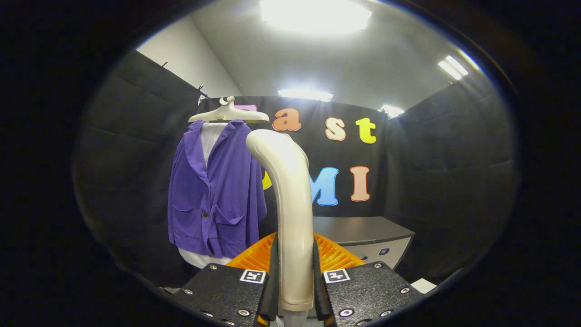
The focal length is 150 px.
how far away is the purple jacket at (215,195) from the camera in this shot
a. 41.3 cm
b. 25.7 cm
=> a
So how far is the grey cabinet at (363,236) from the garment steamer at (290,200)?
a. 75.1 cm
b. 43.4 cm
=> b
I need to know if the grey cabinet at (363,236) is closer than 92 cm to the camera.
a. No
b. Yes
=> b
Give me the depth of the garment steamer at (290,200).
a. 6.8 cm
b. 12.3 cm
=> b
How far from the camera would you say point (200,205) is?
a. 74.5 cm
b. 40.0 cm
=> b
